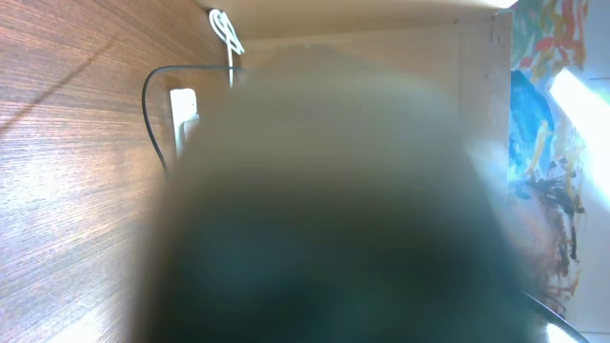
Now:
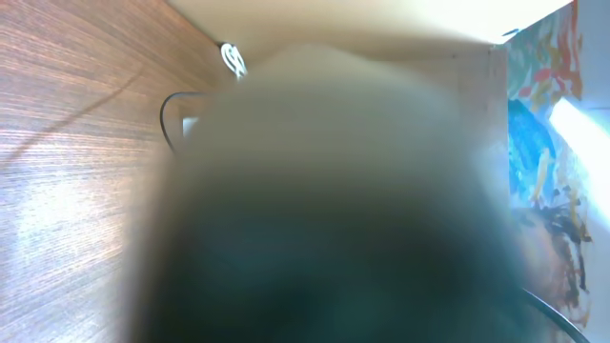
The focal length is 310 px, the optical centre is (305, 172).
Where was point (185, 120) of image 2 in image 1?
[173, 91]
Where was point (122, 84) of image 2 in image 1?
[98, 50]
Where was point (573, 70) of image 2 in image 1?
[576, 38]
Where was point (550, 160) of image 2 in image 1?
[548, 132]
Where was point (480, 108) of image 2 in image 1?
[482, 77]
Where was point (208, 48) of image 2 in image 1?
[194, 13]
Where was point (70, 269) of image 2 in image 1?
[51, 249]
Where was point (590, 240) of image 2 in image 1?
[583, 211]
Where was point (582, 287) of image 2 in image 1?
[573, 256]
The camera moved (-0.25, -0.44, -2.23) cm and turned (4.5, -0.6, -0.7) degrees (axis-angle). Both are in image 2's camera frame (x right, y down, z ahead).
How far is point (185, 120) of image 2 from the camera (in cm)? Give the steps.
Match in image 1: (173, 91)
Lens distortion: small
Corrected for the turn = (173, 91) rotated by (-4.5, 0.6, 0.7) degrees = (180, 115)
Disparity in x = 180 − 185 = -5 px, too small to triangulate
Depth by eye ≈ 57.3 cm
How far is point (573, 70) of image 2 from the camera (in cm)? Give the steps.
Match in image 1: (576, 38)
Lens distortion: small
Corrected for the turn = (576, 38) rotated by (-4.5, 0.6, 0.7) degrees = (575, 68)
Disparity in x = 575 − 573 = 2 px, too small to triangulate
Depth by eye ≈ 216.7 cm
